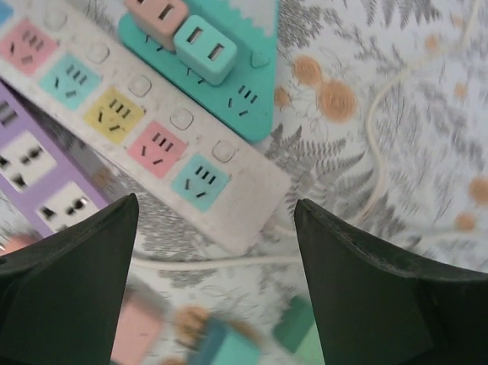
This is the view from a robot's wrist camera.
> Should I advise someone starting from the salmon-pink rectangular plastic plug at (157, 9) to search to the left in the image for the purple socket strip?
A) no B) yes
B) yes
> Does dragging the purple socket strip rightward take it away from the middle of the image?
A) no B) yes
A) no
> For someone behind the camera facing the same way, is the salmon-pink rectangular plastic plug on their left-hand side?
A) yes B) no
A) yes
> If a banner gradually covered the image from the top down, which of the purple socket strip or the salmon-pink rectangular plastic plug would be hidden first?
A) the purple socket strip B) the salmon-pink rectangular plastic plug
B) the salmon-pink rectangular plastic plug
